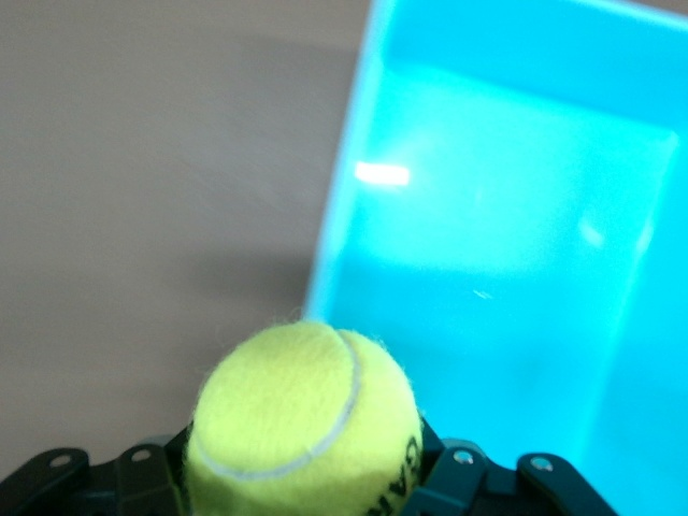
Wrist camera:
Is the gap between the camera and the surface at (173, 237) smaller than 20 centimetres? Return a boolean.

False

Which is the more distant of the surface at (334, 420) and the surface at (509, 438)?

The surface at (509, 438)

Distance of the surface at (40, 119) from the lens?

28.1 centimetres

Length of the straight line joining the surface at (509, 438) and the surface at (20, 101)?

42.5 centimetres

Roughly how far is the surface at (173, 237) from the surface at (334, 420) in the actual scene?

22.6 centimetres

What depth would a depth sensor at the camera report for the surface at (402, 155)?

29.3 centimetres

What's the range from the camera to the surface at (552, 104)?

29.4 centimetres

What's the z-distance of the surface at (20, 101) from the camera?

28.0 centimetres

